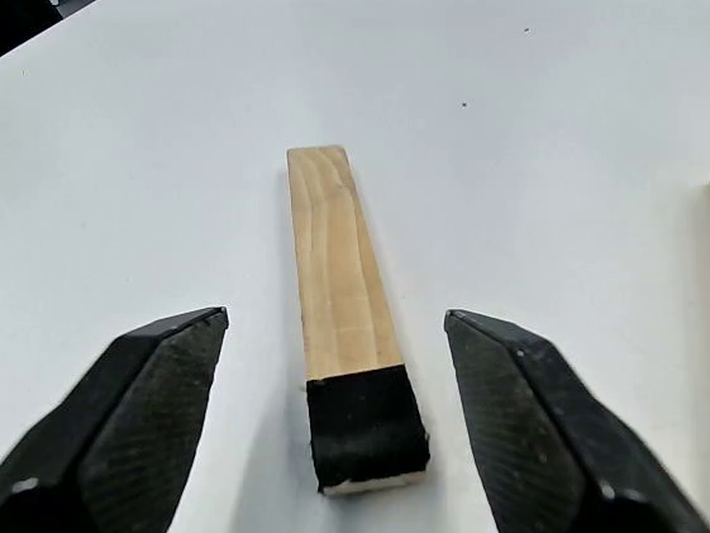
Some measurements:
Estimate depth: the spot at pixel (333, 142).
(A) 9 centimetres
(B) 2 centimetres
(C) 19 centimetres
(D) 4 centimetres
C
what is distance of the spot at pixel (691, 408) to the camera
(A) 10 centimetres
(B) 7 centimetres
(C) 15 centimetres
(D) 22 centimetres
A
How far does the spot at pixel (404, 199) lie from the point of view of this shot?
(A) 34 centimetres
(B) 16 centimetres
B
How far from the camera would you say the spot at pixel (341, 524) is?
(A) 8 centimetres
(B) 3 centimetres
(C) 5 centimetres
A
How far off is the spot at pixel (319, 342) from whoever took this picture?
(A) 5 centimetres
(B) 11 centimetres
B
